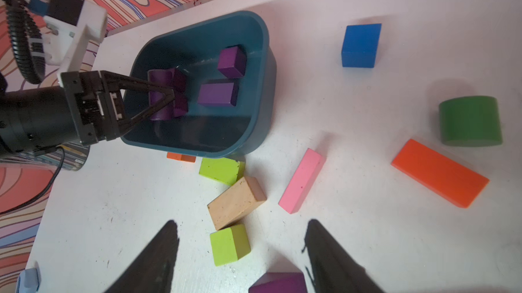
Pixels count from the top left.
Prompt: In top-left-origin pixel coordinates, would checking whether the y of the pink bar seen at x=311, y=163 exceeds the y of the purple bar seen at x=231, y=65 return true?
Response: Yes

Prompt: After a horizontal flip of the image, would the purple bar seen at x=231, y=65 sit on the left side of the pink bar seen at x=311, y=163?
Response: No

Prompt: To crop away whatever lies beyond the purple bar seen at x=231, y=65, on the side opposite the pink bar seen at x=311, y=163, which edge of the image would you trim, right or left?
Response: Left

